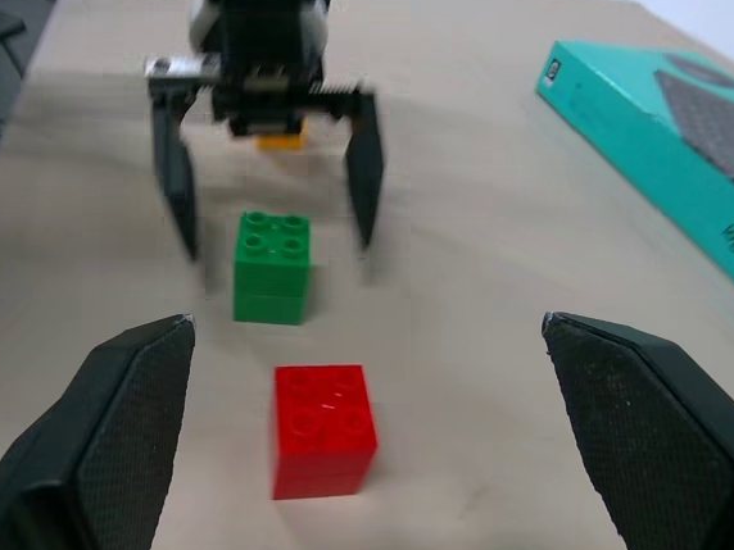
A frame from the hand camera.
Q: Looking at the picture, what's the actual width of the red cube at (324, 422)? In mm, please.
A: 32 millimetres
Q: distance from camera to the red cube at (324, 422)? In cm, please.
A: 16.0 centimetres
